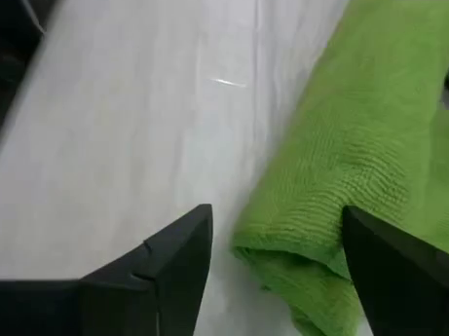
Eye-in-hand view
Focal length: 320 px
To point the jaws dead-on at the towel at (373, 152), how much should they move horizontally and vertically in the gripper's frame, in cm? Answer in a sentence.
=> For the TCP to aim directly at the towel at (373, 152), the required in-plane correction is 3.6 cm to the right and 1.6 cm up.
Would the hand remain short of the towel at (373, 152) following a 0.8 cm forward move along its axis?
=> yes
